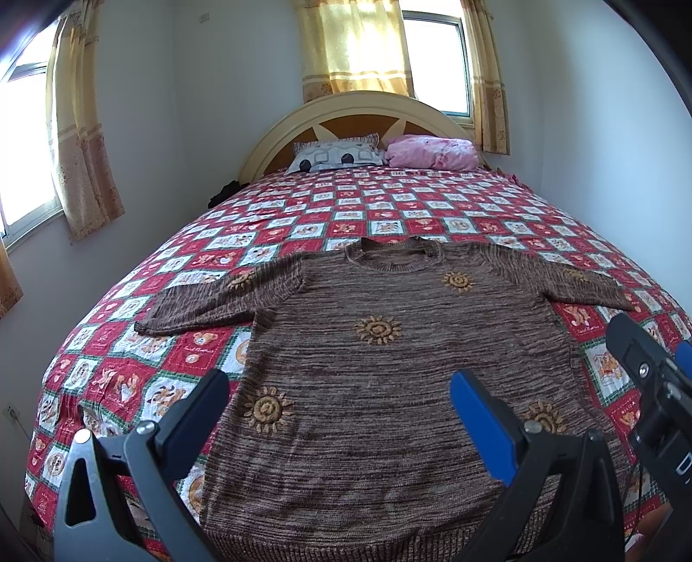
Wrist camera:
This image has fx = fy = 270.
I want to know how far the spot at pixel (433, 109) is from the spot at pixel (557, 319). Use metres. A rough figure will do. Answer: approximately 1.8 metres
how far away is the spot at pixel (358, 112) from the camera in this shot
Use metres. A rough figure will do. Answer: approximately 1.5 metres
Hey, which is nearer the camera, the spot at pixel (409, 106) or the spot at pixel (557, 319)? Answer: the spot at pixel (557, 319)
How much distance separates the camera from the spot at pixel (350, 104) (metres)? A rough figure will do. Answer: approximately 1.5 metres
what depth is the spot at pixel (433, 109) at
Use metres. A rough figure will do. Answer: approximately 1.5 metres
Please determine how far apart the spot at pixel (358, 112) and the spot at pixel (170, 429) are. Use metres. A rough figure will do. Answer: approximately 2.0 metres
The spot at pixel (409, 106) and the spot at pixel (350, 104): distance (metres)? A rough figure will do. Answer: approximately 0.4 metres
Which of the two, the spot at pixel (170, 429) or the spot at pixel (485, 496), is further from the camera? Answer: the spot at pixel (485, 496)
